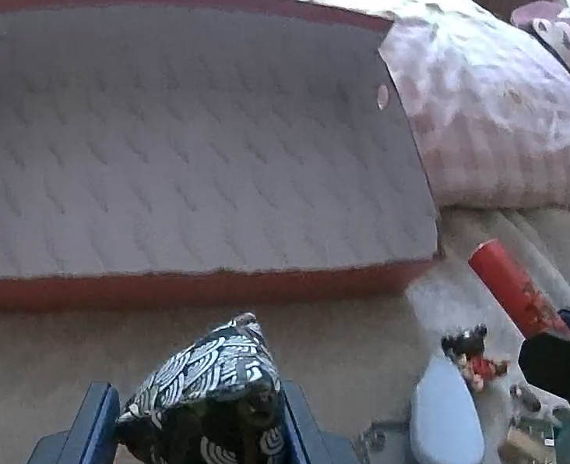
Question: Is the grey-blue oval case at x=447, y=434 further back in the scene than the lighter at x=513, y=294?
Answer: yes

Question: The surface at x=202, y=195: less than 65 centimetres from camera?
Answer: yes

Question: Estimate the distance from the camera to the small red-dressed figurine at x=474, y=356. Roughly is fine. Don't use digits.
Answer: twenty-six centimetres

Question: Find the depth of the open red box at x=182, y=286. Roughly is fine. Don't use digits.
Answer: twenty-three centimetres

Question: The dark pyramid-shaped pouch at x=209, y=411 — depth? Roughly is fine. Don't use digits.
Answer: nine centimetres

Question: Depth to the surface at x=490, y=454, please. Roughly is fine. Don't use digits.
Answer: twenty-two centimetres

